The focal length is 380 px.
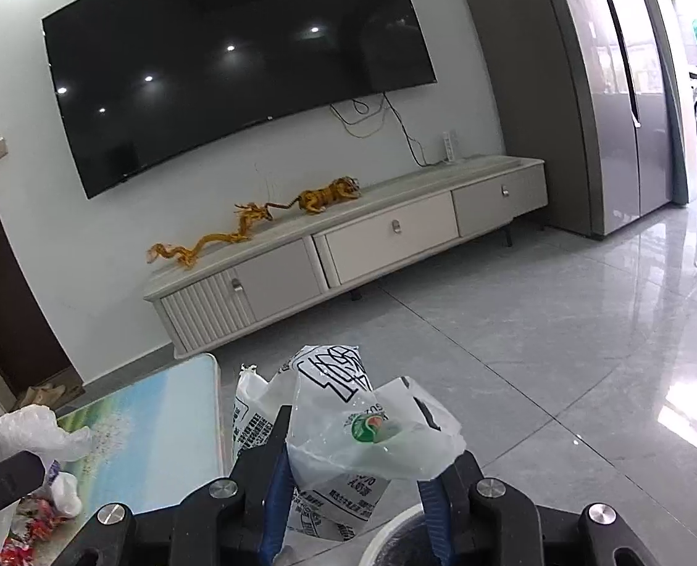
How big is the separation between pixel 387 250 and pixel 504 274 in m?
0.500

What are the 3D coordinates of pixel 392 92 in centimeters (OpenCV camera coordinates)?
(19.6, -88.8, 159.5)

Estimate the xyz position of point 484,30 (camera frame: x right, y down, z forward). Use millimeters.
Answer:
(689, -1344, 1575)

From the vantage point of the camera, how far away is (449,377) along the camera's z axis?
40.81 inches

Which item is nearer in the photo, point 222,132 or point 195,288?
point 195,288

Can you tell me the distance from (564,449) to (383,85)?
1522 millimetres

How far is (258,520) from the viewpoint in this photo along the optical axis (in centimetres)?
6.8

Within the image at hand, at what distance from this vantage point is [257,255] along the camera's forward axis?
4.298ft

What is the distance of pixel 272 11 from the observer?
124.3 centimetres

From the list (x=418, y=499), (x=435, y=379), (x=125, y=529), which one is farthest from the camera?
(x=435, y=379)

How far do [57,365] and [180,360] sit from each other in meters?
1.446

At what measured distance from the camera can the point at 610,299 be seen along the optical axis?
3.700 feet

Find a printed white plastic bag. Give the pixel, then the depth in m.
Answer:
(355,422), 0.093 m

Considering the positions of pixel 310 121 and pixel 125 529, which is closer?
pixel 125 529

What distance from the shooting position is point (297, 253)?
1.364 meters

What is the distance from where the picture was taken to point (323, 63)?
1395 mm

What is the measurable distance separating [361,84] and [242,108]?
0.509 metres

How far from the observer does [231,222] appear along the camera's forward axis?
151.5 cm
